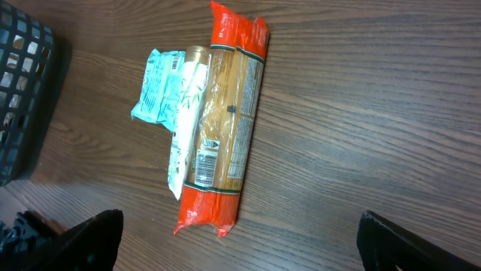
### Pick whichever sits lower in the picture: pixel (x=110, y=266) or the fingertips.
pixel (x=110, y=266)

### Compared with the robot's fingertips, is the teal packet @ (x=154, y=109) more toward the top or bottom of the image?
top

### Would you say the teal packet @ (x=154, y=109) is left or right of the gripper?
left

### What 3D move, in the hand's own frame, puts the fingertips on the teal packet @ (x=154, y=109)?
0.132m to the left, 0.050m down, 0.286m forward

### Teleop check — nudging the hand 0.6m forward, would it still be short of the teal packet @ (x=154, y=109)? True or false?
false

